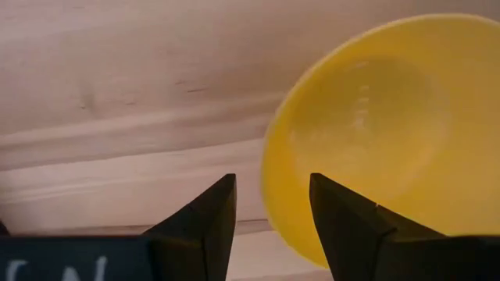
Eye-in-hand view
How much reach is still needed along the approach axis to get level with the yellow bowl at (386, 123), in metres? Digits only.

0.042

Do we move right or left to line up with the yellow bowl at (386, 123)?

right

